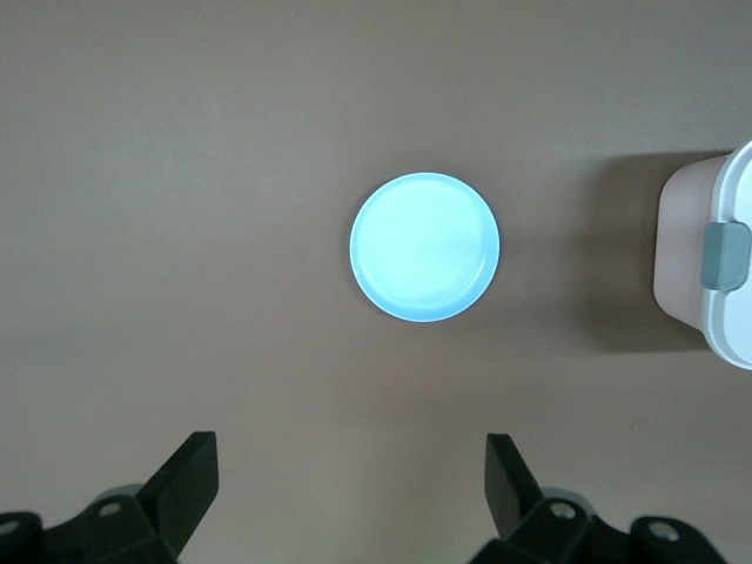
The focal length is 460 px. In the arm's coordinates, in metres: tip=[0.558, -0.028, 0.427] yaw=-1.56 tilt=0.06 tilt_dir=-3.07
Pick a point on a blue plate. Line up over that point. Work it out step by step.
Blue plate: pixel (424, 240)
Spot straight below the gripper: (370, 288)
Offset right in the image ≈ 0.070 m
Offset up in the image ≈ 0.059 m
Image right, in the arm's axes = (cos(yaw), sin(yaw)) = (cos(-1.56), sin(-1.56)) = (0.011, -1.000)
Image up, in the arm's axes = (-sin(yaw), cos(yaw)) = (1.000, 0.011)
Move = offset right * image right + offset up * image up = 0.070 * (0.011, -1.000) + 0.059 * (1.000, 0.011) = (0.060, -0.069) m
Goal = tip + move = (0.558, -0.028) + (0.060, -0.069) = (0.618, -0.097) m
Distance to move = sqrt(0.060^2 + (-0.069)^2) = 0.091 m
Already lined up (within 0.02 m)? 0.091 >= 0.02, so no
